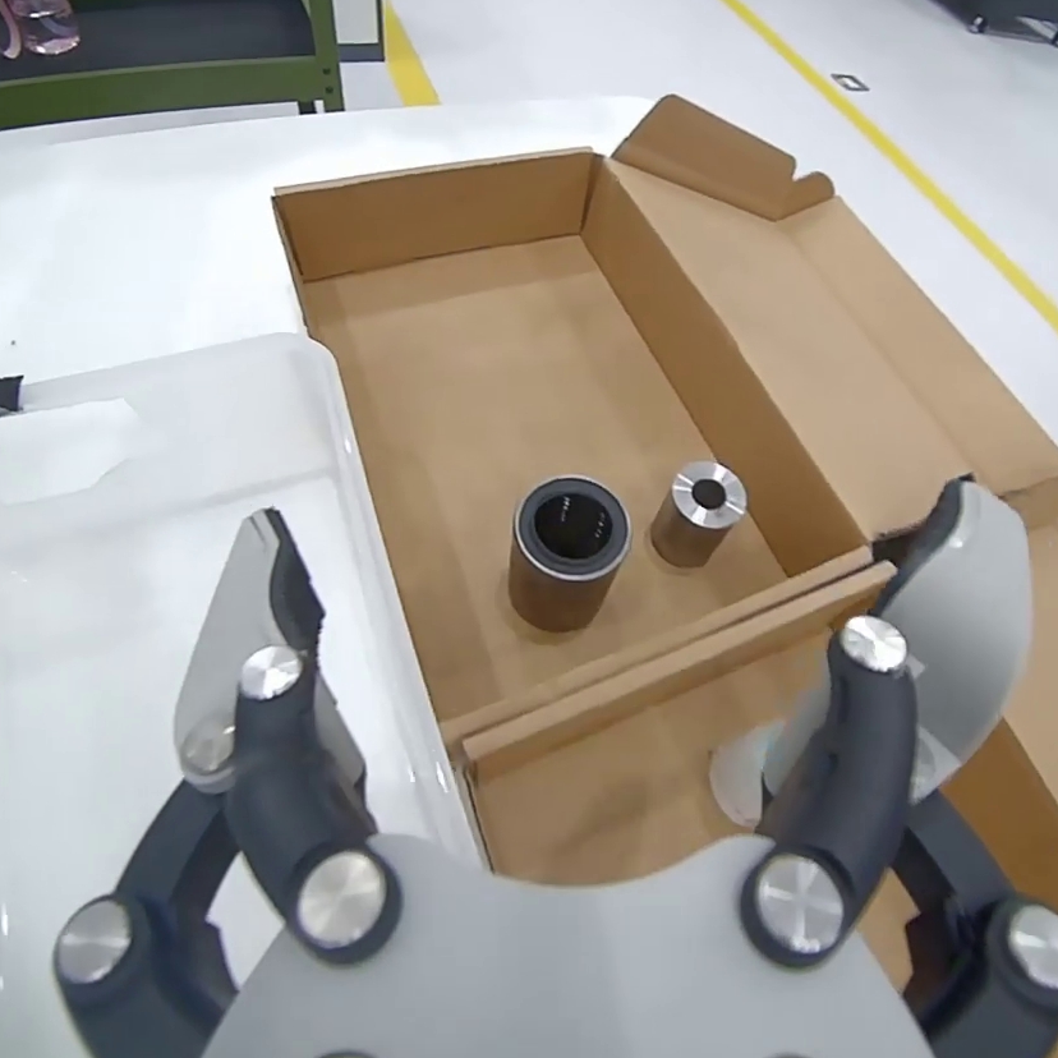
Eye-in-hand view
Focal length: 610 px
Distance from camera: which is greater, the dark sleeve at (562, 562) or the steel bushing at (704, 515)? steel bushing
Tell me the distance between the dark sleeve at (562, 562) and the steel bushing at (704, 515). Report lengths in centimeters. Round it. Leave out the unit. 8
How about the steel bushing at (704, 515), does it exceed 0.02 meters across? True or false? True.
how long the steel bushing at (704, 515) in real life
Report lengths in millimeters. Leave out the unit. 61
